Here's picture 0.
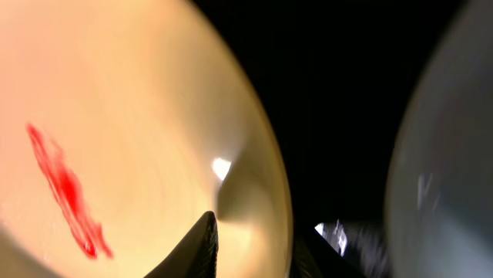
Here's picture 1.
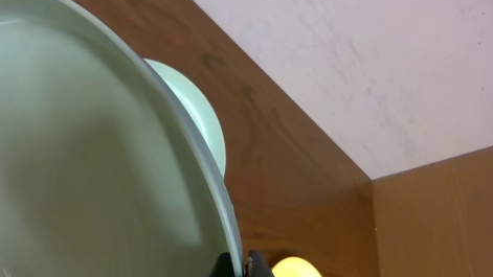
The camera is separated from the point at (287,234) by 52.8 centimeters.
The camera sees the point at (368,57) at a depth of 60.9 centimeters.
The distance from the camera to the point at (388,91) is 66.3 centimeters.
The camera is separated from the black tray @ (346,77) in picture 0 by 7.7 centimeters.
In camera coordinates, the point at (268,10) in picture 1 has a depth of 56.1 centimeters.
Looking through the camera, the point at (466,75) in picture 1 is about 61.5 centimeters away.
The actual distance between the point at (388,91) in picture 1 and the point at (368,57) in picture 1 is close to 9.5 centimeters.
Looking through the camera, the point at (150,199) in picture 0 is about 11.4 centimeters away.
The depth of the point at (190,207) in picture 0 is 10.9 centimeters.
